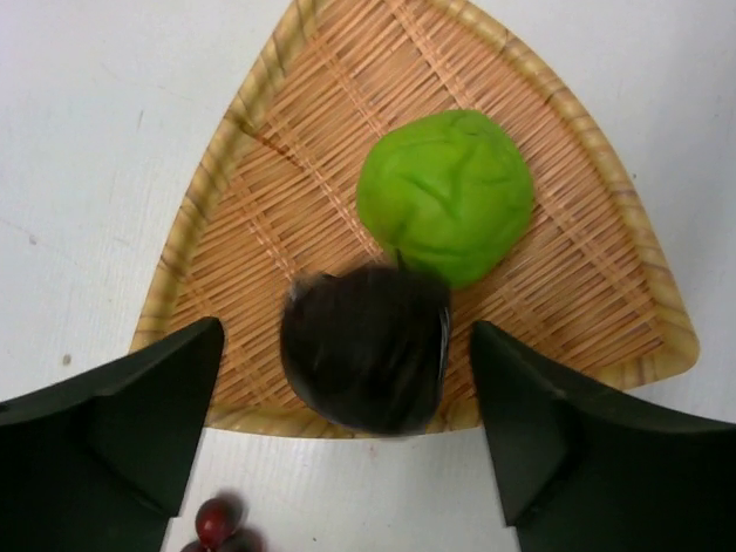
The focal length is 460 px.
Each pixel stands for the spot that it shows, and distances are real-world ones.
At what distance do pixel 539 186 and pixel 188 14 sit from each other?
0.212 meters

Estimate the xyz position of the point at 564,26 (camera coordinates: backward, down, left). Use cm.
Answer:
(-22.5, -12.2, -9.6)

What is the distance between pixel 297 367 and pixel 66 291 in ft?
0.640

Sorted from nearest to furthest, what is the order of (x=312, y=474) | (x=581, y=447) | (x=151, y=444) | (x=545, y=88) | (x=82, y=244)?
(x=581, y=447)
(x=151, y=444)
(x=545, y=88)
(x=312, y=474)
(x=82, y=244)

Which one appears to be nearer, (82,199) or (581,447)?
(581,447)

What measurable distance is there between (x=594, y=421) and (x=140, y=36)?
0.295 m

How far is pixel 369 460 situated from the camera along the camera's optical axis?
0.231 meters

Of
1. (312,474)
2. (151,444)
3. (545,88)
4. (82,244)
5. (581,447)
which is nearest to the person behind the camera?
(581,447)

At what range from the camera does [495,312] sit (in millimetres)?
212

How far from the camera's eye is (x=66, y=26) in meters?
0.264

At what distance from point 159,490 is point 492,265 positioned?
0.439 ft

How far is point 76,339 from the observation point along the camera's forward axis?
25.5 cm

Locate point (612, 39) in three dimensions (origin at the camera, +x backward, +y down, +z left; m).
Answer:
(-0.221, -0.114, -0.117)

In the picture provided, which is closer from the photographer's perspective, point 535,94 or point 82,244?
point 535,94

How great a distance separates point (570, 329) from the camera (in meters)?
0.198

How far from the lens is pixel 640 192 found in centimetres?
21.7

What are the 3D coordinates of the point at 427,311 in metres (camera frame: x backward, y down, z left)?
(-0.141, 0.011, -0.018)

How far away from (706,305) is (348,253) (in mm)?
167

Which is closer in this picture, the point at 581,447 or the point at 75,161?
the point at 581,447

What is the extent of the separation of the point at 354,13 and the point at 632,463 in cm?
21.6

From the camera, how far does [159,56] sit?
0.836 ft

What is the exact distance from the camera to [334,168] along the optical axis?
0.229 m

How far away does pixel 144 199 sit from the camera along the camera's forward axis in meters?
0.253
